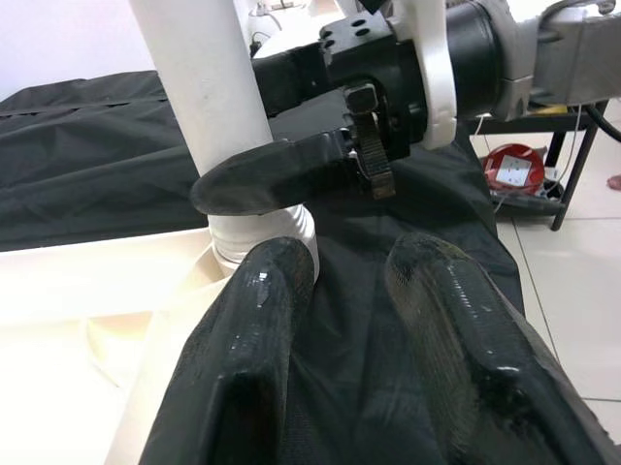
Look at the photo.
Please give distance of pixel (337,346) from pixel (588,73). In inches, please. Use a full sentence. Going straight from pixel (337,346) to pixel (588,73) covers 6.1 inches.
Depth order question: does pixel (588,73) come after pixel (361,302) going away from the camera? no
Quick one: pixel (144,137) nearer the lens than pixel (337,346)? no
From where this photo was taken, how far away is pixel (471,240), in inches? Use a full sentence. The distance between the lens and pixel (471,240) is 9.7 inches.
